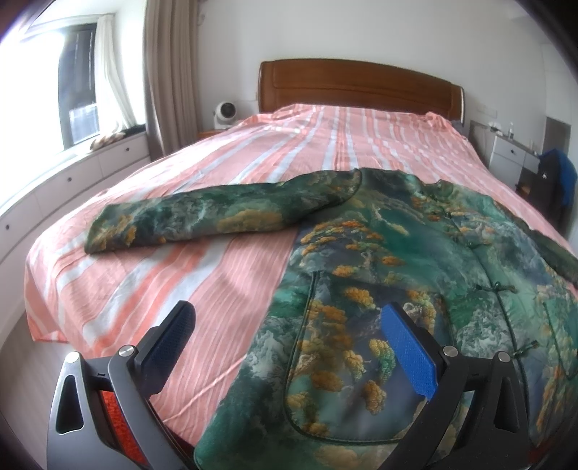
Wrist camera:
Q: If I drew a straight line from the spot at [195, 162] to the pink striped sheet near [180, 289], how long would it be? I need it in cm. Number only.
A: 49.5
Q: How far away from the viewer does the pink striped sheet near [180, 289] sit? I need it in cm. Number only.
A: 23.2
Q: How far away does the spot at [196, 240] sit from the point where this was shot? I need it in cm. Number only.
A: 30.8
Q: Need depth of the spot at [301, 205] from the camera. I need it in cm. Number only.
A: 31.1
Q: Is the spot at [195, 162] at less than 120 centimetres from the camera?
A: Yes.
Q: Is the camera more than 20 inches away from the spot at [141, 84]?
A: Yes.
